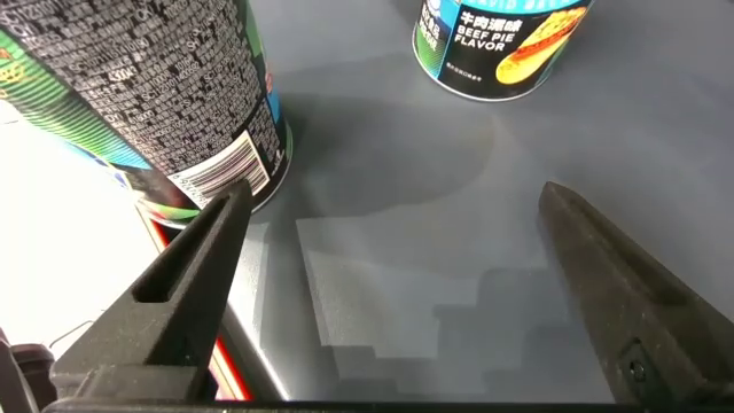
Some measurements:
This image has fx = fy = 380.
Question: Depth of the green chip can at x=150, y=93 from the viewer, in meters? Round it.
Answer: ~0.08 meters

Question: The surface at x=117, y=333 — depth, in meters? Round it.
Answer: ~0.07 meters

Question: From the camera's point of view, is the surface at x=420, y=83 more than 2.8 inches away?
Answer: yes

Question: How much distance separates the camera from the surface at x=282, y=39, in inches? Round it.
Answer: ~7 inches

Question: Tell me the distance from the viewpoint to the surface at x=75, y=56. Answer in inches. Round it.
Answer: ~3 inches

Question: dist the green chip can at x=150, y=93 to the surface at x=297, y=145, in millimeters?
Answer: ~76 millimeters

